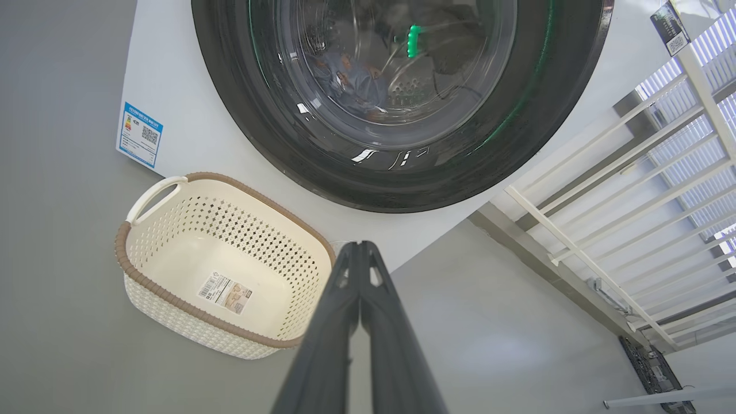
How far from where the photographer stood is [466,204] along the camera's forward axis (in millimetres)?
476

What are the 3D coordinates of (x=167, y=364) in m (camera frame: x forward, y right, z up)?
(0.370, -0.268, -0.222)

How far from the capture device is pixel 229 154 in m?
0.466

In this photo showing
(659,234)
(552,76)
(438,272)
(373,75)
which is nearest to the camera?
(552,76)

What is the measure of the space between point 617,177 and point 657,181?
0.545ft

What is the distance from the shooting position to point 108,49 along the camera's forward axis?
63.1cm

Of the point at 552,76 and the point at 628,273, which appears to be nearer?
the point at 552,76

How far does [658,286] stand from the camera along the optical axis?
148.6cm

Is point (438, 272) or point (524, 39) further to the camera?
point (438, 272)

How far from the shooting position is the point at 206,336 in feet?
1.186

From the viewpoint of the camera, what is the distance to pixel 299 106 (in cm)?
39.3

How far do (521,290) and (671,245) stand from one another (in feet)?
2.791

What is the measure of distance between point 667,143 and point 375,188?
1.415 m

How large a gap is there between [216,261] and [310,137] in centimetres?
28.8

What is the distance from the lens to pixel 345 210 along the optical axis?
511mm

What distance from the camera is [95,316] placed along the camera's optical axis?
35.6 centimetres

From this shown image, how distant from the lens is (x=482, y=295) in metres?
1.006

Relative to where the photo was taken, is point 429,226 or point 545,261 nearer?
point 429,226

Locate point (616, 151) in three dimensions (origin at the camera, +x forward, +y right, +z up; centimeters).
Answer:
(119.9, 110.8, 21.9)

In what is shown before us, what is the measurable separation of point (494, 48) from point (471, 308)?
80.4cm

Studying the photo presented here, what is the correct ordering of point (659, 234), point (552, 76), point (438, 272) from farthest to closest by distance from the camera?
point (659, 234), point (438, 272), point (552, 76)

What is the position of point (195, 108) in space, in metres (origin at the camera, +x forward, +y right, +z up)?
(0.421, -0.258, 0.141)

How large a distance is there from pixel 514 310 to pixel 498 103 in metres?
1.004
